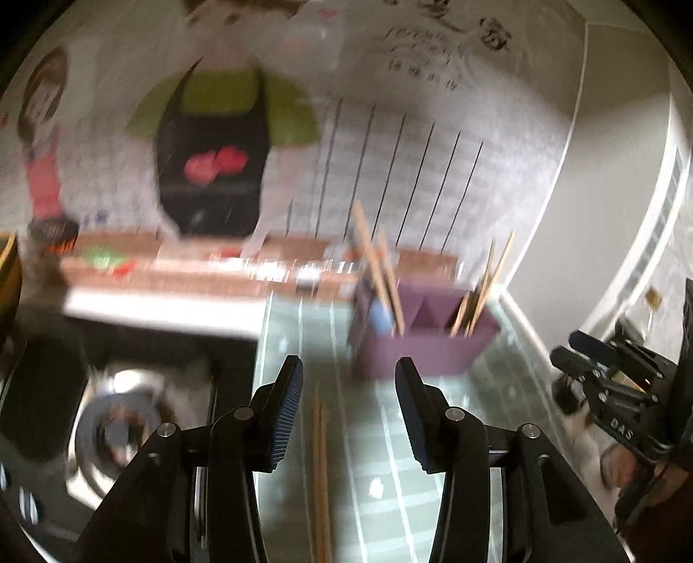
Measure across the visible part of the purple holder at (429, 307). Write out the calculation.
Actual size ≈ 12.2 cm
Opposite edges: (423, 376), (424, 285)
Size in the image = √((424 - 423)² + (376 - 285)²) = 91 px
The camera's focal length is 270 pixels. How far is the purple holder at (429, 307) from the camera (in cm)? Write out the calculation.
Distance from the camera = focal length · actual size / size in the image = 270 · 12.2 / 91 = 36.2 cm
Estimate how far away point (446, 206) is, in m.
0.362
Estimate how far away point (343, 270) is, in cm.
41.3
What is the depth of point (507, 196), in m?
0.357
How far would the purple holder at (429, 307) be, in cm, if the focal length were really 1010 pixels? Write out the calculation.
Distance from the camera = focal length · actual size / size in the image = 1010 · 12.2 / 91 = 135.4 cm
